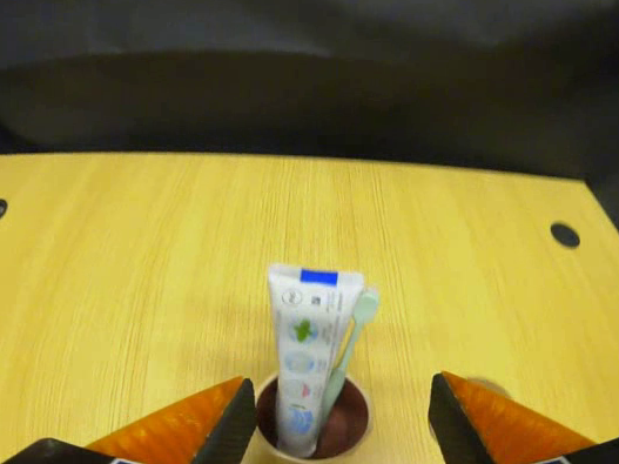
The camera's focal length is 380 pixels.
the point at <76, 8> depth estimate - 12.0 inches.
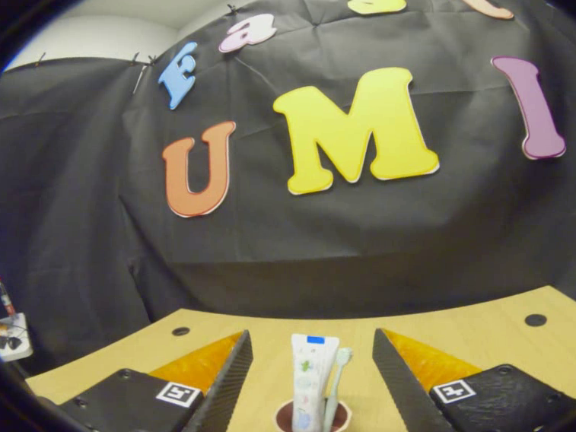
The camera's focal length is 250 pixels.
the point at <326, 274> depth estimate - 23.0 inches.
